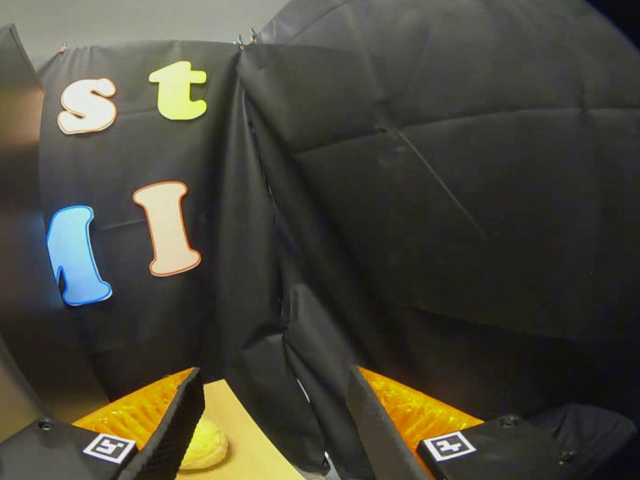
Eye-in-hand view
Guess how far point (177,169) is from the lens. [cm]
The depth of point (177,169) is 82.4 centimeters.
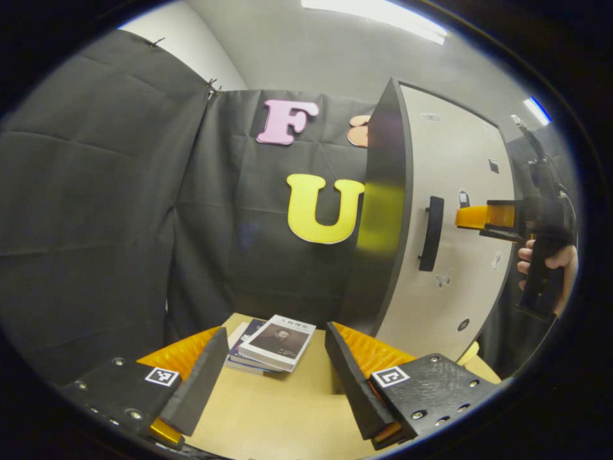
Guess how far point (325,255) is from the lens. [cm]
The depth of point (325,255) is 92.4 centimeters.
